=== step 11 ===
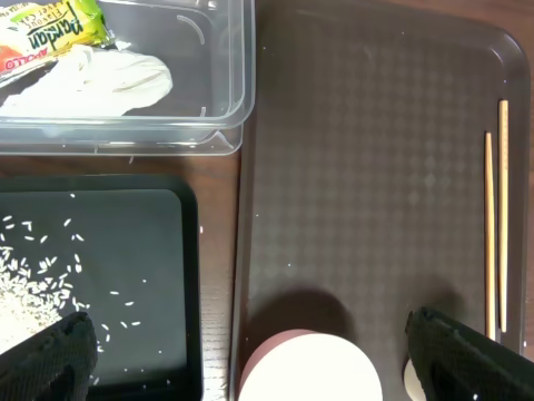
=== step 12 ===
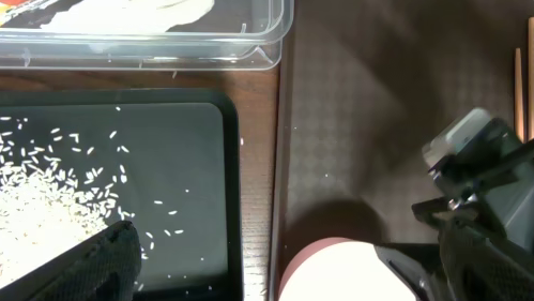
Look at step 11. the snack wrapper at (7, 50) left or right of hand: left
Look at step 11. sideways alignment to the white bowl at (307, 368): 0.046 m right
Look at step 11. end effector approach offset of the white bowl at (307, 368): 0.124 m
